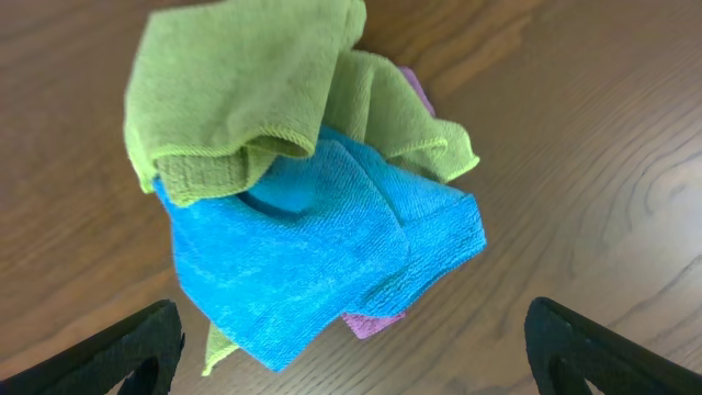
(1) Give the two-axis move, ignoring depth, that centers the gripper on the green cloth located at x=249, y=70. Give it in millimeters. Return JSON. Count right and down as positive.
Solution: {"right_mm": -56, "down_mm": -52}
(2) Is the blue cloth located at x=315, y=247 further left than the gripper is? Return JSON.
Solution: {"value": true}
